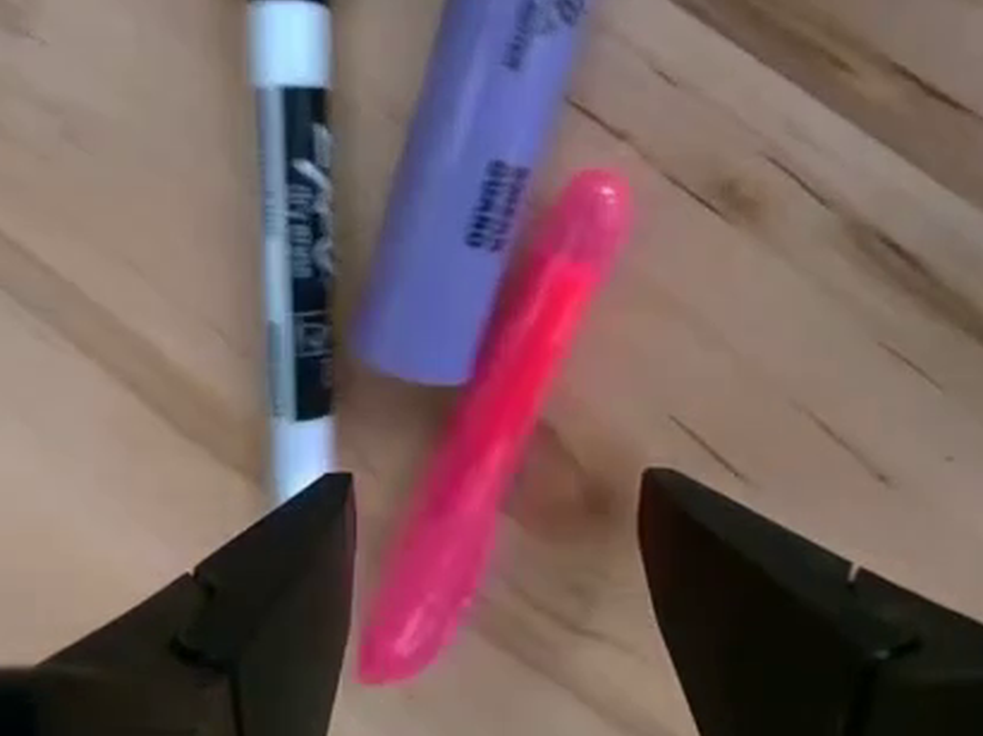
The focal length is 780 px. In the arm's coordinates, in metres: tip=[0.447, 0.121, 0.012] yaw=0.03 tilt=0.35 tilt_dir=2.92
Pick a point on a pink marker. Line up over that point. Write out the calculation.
Pink marker: at (436, 562)
Going straight down, the gripper lands at: (519, 482)
Offset right in the image: about -0.011 m
Offset up in the image: about -0.014 m
Image right, in the arm's axes = (cos(yaw), sin(yaw)) = (cos(0.03), sin(0.03)) = (1.000, 0.030)
Image up, in the arm's axes = (-sin(yaw), cos(yaw)) = (-0.030, 1.000)
Move = offset right * image right + offset up * image up = -0.011 * (1.000, 0.030) + (-0.014) * (-0.030, 1.000) = (-0.011, -0.014) m
Target = tip + move = (0.447, 0.121) + (-0.011, -0.014) = (0.436, 0.107) m
Distance to move = sqrt((-0.011)^2 + (-0.014)^2) = 0.018 m
Lined up to begin with (within 0.02 m)? 0.018 < 0.02, so yes
